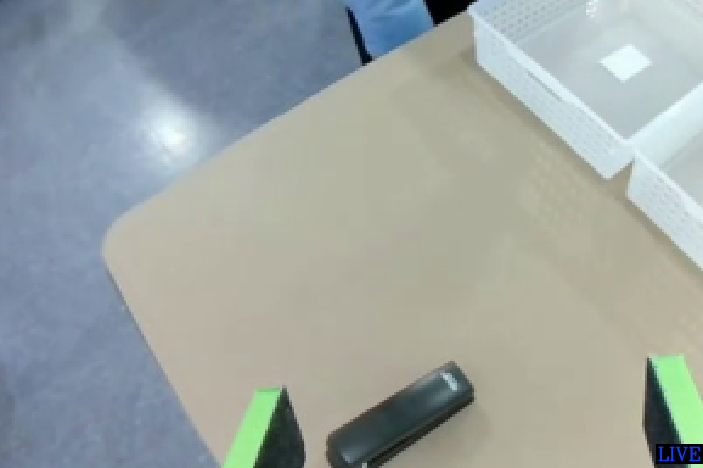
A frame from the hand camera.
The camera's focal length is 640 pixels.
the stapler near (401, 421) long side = 11.7 cm.
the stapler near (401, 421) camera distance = 43.3 cm.
